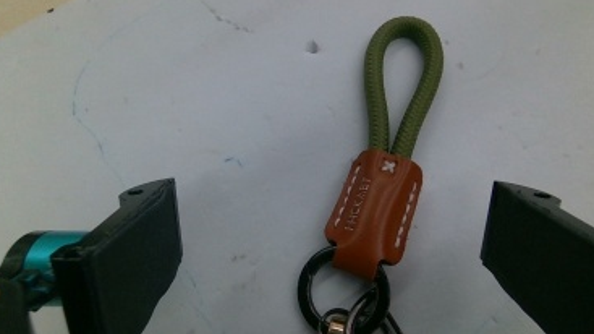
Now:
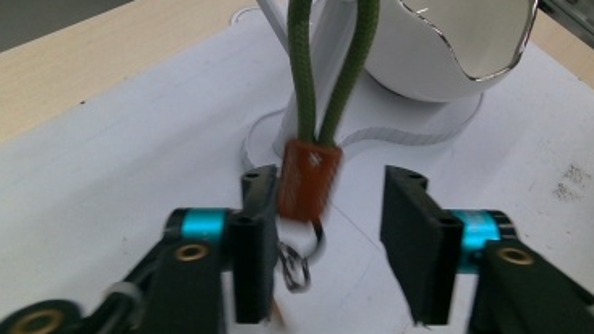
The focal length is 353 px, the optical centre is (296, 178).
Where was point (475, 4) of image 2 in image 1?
out of view
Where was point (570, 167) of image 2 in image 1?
out of view
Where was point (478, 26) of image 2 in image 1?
out of view
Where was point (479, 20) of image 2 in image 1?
out of view
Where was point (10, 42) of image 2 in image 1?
out of view
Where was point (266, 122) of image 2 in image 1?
out of view
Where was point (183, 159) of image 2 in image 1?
out of view
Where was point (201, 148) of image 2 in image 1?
out of view
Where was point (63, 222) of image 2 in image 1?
out of view
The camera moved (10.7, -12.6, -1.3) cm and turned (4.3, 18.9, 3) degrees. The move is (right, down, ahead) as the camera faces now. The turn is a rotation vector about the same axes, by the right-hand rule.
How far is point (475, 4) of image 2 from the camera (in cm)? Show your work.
Same point in image 1: out of view, so can't triangulate
Depth ≈ 26.7 cm
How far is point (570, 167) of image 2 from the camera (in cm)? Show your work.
Same point in image 1: out of view, so can't triangulate
Depth ≈ 31.1 cm
